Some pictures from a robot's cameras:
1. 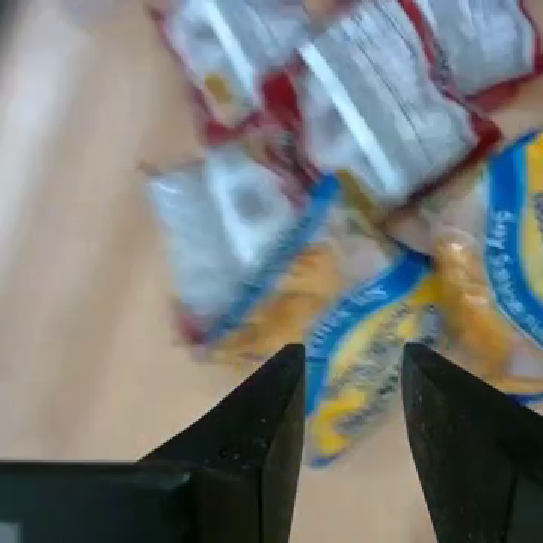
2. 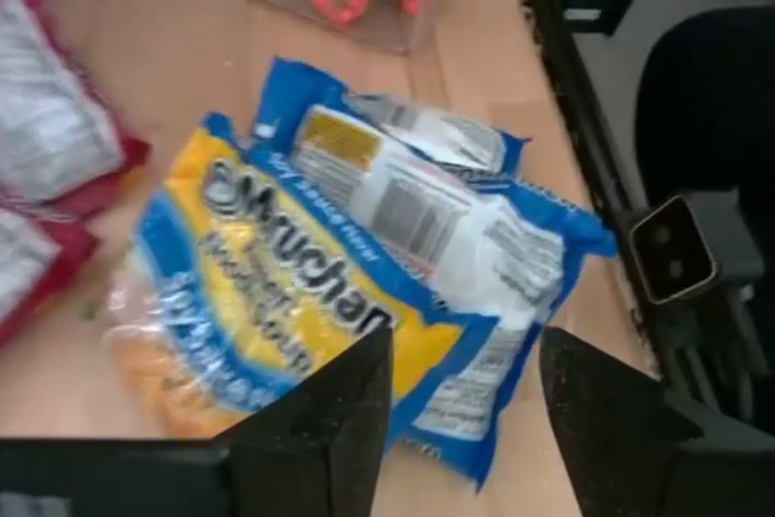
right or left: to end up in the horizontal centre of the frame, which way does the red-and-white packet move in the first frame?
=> left
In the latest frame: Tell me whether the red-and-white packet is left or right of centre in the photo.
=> left
